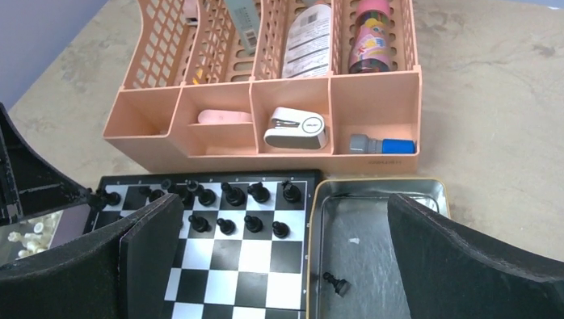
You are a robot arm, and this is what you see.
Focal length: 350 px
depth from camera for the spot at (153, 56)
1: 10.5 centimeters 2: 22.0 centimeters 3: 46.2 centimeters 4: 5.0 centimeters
3
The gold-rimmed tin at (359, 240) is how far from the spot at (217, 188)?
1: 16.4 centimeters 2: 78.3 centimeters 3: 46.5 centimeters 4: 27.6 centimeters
1
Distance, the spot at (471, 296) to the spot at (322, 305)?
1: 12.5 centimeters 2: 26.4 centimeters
2
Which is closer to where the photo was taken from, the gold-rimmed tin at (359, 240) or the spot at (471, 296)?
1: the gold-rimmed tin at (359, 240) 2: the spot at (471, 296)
2
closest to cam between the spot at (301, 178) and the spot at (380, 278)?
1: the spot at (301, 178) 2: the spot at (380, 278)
2
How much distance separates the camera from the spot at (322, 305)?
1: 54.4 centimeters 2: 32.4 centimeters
2
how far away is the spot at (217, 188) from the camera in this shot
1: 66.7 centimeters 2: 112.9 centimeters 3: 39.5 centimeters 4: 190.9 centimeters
3
